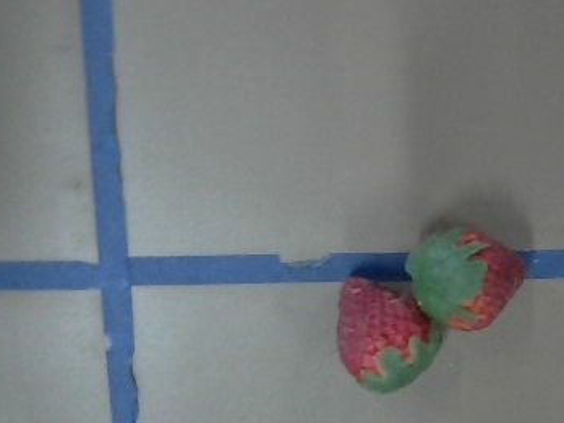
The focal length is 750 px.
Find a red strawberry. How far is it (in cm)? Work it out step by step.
Location: (391, 342)
Edges: (364, 387), (399, 294)
Size in the image = sqrt((399 - 364)**2 + (387 - 294)**2) = 99 px
Physical size ~ 2.9 cm
Distance from the camera = focal length * physical size / size in the image = 750 * 2.9 / 99 = 22.0 cm
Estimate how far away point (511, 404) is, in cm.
25.5
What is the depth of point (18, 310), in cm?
24.7
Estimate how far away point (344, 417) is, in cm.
25.6
